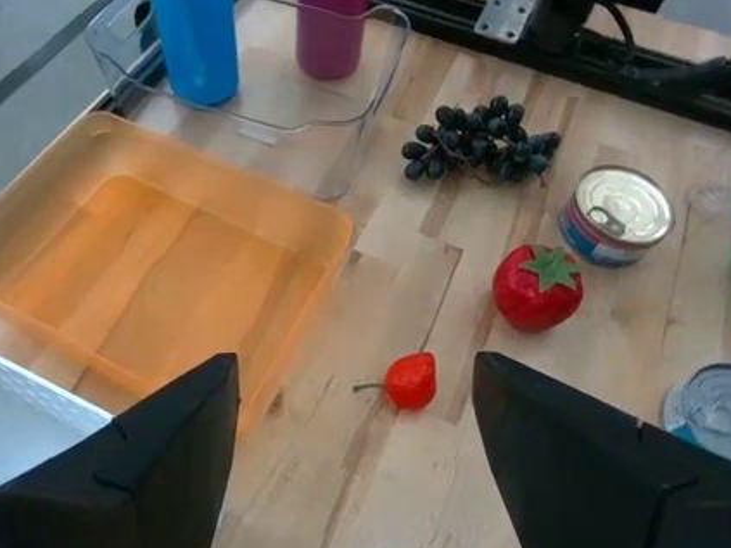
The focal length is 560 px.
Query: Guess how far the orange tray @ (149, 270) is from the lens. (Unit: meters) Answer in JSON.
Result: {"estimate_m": 0.456}
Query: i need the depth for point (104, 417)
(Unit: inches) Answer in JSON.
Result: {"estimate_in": 10.5}
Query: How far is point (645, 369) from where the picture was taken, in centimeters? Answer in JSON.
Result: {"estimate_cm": 46.7}
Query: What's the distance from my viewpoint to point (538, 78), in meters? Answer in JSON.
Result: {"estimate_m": 0.651}
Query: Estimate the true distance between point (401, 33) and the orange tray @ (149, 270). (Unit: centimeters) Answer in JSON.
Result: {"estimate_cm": 41.8}
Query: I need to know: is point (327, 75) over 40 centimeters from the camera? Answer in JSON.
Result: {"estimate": true}
